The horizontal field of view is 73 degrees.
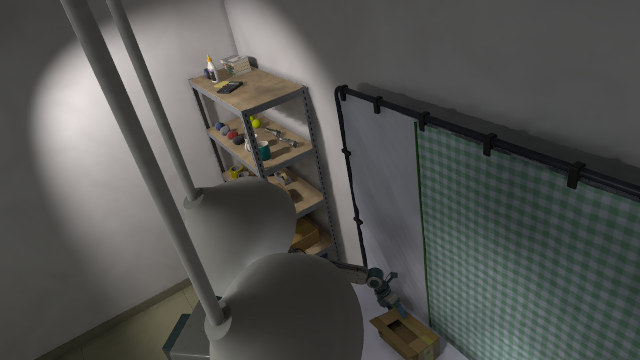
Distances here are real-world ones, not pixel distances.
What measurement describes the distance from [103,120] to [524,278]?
256.3 centimetres

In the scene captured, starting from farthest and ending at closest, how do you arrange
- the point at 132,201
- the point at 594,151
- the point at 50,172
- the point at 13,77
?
the point at 132,201 → the point at 50,172 → the point at 13,77 → the point at 594,151

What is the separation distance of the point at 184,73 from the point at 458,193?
2.18 m

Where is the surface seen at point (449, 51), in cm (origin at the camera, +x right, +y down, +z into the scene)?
(43.0, -42.6, 143.6)

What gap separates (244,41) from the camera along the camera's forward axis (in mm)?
2893

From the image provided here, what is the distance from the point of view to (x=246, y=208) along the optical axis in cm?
68.3

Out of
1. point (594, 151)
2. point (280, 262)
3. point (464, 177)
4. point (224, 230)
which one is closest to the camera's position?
point (280, 262)

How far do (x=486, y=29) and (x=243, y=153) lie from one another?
1.72 meters

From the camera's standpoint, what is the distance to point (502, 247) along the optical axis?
1.36 meters

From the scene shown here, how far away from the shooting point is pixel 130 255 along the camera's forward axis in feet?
10.50

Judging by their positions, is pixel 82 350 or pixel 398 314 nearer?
pixel 398 314

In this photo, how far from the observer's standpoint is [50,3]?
2.40 meters

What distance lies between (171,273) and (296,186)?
132.8 cm

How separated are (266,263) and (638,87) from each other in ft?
3.21

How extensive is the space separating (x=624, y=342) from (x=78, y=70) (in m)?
2.89

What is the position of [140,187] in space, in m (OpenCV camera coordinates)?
(-1.267, 0.053, 3.055)

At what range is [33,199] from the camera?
2.71m

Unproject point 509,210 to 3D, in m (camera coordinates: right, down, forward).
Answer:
(0.556, 0.090, 1.271)

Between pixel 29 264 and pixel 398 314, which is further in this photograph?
pixel 29 264

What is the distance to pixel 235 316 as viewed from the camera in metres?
0.46

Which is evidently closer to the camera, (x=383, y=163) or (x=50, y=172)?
(x=383, y=163)

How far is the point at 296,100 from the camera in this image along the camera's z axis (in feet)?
8.53

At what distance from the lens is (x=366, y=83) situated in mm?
1914
